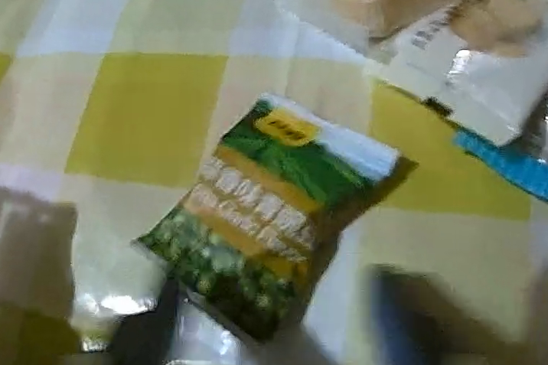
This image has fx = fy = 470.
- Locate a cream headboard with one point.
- This image doesn't seem to have a cream headboard in it.
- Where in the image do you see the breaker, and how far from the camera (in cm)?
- This photo doesn't show any breaker.
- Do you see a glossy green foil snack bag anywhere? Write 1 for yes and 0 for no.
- 1
